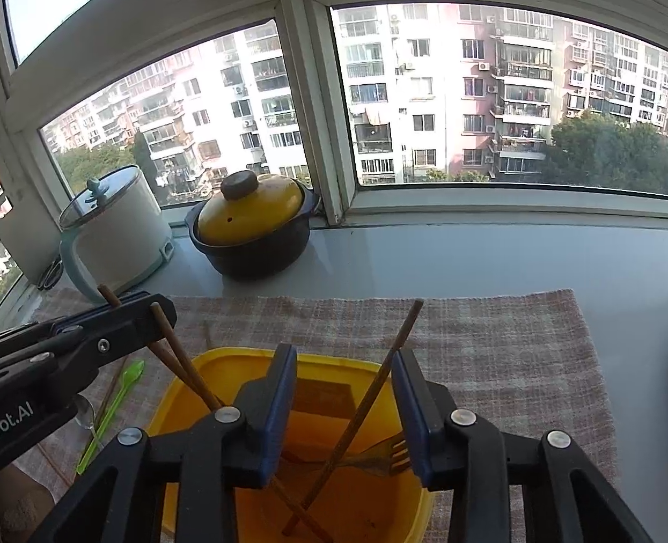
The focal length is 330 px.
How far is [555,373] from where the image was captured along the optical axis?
25.9cm

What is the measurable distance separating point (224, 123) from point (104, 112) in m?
0.269

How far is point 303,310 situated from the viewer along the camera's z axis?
0.377 m

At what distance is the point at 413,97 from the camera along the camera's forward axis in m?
0.397

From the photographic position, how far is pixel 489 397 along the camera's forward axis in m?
0.260

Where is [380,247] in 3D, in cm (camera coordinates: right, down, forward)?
(6.2, -3.3, 44.5)

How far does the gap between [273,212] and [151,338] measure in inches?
11.26

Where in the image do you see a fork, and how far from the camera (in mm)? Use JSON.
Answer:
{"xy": [386, 455], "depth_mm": 160}

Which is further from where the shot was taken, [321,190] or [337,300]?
[321,190]

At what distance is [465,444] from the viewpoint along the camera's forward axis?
6.8 centimetres

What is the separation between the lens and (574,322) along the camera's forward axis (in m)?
0.287

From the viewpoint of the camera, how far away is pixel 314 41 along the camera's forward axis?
1.087 ft

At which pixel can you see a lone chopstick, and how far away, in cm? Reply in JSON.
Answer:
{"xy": [380, 377], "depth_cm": 14.9}

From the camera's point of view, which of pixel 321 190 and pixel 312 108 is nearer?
pixel 312 108

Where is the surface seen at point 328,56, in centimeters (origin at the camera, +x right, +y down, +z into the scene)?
(-0.9, -27.0, 35.1)

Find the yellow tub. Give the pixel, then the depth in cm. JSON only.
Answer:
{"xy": [208, 366], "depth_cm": 17.9}

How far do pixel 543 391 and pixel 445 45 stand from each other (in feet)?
1.370

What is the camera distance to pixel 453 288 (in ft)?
1.210

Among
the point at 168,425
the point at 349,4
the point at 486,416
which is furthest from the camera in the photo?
the point at 349,4

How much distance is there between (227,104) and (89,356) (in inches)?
18.28
